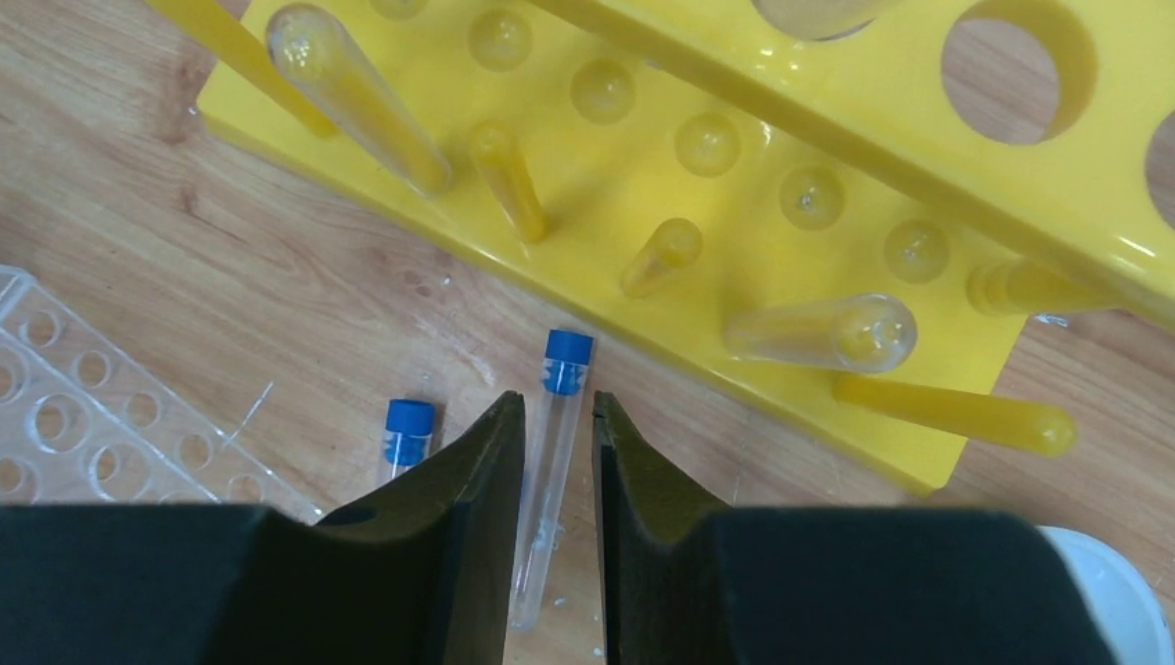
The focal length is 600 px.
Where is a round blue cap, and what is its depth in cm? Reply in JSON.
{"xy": [409, 414], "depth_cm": 16.5}
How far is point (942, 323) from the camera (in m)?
0.159
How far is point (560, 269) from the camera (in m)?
0.162
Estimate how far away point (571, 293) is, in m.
0.163
